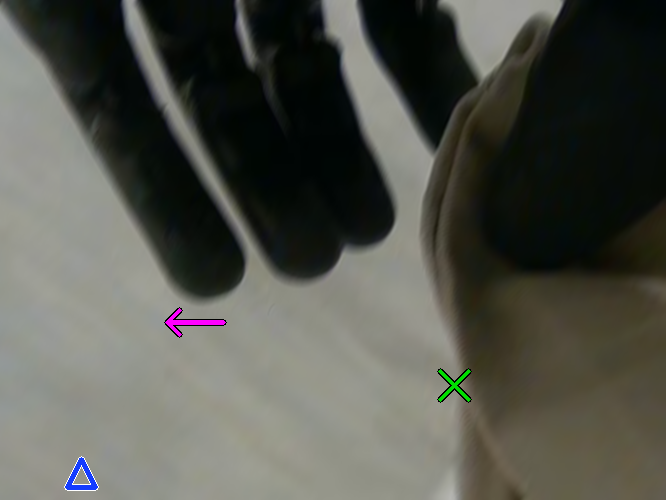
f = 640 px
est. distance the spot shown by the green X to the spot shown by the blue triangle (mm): 300
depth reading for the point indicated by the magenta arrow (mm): 502
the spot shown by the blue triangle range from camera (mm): 461
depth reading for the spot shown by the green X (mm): 543
